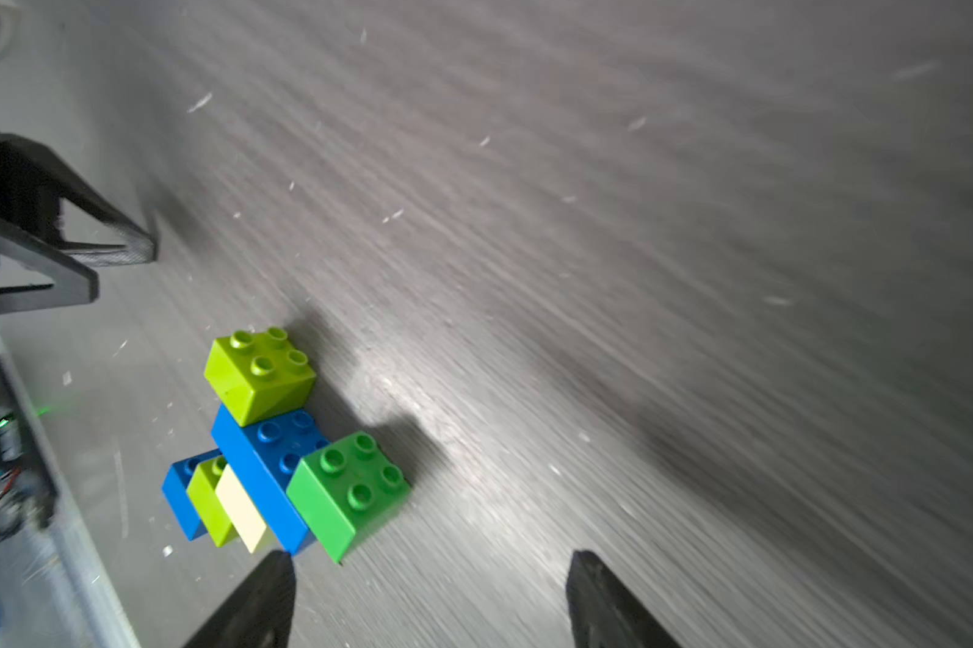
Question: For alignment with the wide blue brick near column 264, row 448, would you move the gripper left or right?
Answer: left

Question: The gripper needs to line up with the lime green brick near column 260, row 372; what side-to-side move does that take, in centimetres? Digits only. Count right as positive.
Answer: -7.5

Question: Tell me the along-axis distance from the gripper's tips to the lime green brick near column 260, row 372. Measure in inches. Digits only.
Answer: 3.1

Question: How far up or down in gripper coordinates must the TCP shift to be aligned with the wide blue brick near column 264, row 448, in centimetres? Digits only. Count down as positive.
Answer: 2.7

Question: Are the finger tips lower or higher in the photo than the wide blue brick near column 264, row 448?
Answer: lower

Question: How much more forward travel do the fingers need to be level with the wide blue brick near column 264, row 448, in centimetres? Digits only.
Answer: 6.9

